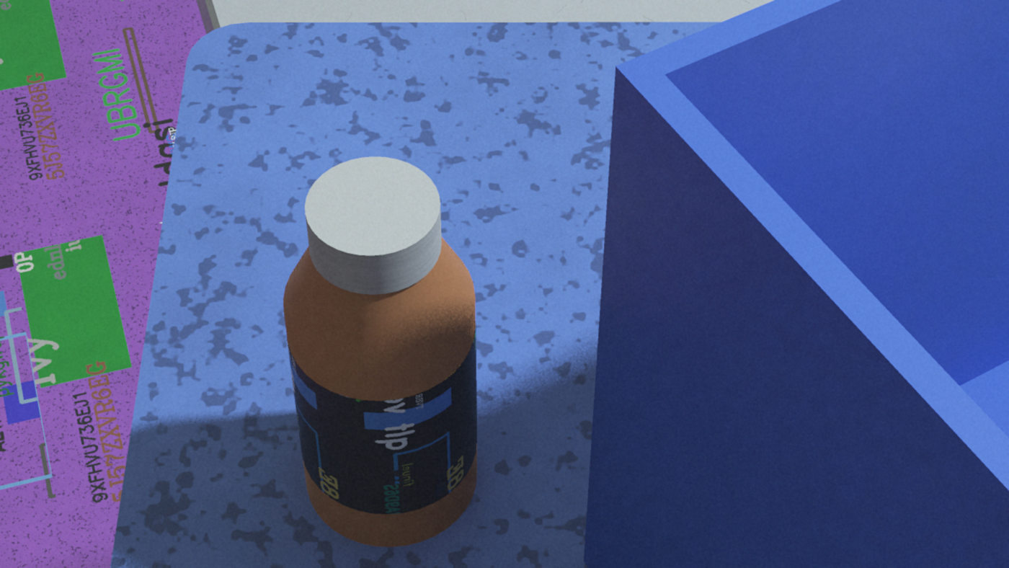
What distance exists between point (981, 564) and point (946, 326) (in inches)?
7.31

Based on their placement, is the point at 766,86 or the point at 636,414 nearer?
the point at 766,86

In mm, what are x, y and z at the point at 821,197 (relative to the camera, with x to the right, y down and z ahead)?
(69, -19, 414)

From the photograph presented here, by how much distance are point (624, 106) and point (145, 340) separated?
8.52 inches

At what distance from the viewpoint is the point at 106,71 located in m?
1.765

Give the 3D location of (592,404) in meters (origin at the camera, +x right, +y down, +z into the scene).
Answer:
(0.024, 0.033, 0.518)

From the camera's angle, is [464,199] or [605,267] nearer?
[605,267]

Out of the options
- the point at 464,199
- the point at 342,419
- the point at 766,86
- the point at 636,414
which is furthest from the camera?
the point at 464,199

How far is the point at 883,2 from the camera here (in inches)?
14.85

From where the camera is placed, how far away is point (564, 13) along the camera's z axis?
0.622m

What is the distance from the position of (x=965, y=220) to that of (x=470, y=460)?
136 millimetres

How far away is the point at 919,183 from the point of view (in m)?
0.433

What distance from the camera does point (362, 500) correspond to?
0.473 metres

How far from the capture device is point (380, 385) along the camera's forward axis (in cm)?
43.7

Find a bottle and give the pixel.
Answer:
[383,357]

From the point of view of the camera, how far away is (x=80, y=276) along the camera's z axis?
160.2cm

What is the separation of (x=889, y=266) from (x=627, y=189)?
10.4 cm

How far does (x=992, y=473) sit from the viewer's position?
0.297 meters
